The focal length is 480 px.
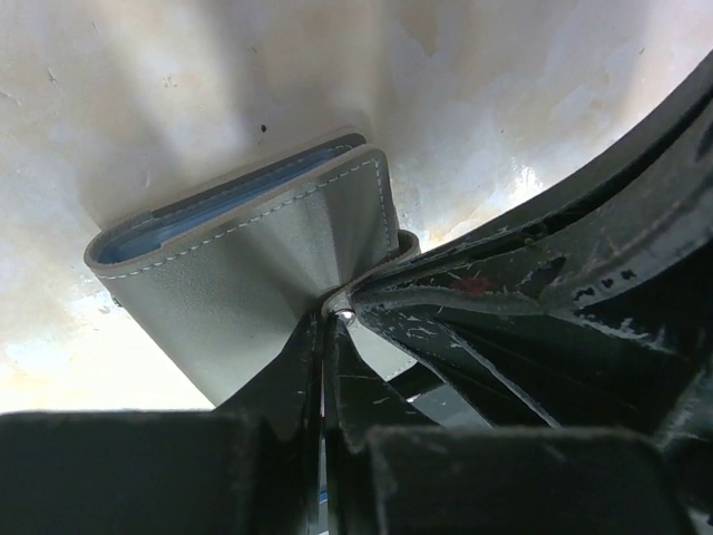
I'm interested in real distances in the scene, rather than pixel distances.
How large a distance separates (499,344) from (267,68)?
3.15 inches

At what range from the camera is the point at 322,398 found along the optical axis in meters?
0.087

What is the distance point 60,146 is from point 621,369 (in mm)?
121

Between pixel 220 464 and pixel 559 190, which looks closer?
pixel 220 464

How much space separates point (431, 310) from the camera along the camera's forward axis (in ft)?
0.379

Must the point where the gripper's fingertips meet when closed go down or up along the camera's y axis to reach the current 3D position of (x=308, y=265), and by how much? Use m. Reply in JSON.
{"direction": "up", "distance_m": 0.020}

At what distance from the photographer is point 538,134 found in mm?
154

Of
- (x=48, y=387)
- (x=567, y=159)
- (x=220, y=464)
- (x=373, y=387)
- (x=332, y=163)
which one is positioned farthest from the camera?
(x=567, y=159)

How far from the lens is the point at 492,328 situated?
0.347 ft

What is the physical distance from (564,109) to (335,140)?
0.075m

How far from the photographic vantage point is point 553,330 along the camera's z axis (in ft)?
0.308

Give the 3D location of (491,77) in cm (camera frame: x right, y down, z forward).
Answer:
(3.6, -5.1, 13.2)

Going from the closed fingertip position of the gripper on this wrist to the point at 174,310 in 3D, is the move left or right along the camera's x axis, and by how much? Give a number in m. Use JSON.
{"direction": "left", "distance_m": 0.036}

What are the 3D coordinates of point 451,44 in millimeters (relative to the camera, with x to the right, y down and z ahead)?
(23, -55, 121)

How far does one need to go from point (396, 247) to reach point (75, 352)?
4.06 inches

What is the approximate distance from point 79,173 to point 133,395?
0.297 feet

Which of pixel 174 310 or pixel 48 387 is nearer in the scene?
pixel 174 310

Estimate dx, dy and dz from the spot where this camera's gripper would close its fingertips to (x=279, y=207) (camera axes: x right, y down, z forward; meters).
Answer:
(-0.008, -0.034, -0.033)

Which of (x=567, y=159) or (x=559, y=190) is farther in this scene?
(x=567, y=159)

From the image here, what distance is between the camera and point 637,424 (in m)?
0.092

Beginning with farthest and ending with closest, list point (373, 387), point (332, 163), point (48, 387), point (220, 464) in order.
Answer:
point (48, 387)
point (332, 163)
point (373, 387)
point (220, 464)

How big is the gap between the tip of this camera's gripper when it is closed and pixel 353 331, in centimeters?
1.3

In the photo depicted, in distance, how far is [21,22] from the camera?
83mm

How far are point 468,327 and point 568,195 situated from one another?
0.116 feet

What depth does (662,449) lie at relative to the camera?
74mm

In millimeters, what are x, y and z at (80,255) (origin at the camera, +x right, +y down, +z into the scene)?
(-71, -3, 119)

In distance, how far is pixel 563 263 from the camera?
0.251 feet
